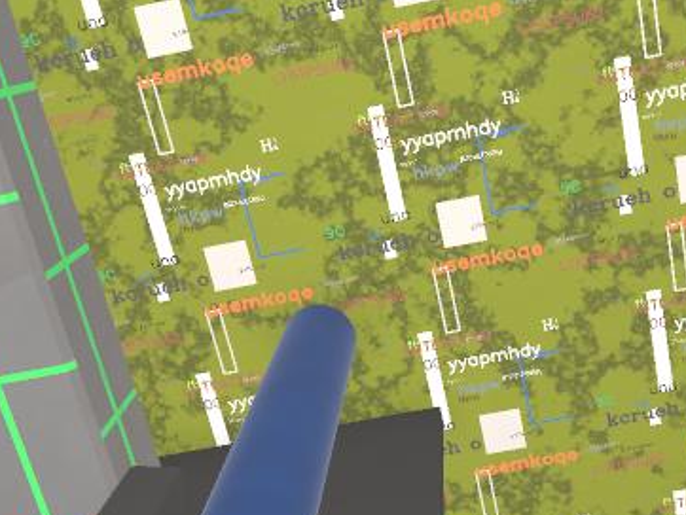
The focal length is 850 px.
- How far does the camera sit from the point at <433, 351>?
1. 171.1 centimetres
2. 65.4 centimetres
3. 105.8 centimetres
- 3.
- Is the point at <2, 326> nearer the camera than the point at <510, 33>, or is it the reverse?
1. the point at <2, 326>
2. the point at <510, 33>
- 1.
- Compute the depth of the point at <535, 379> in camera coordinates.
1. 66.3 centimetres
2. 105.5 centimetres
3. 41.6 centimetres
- 2.
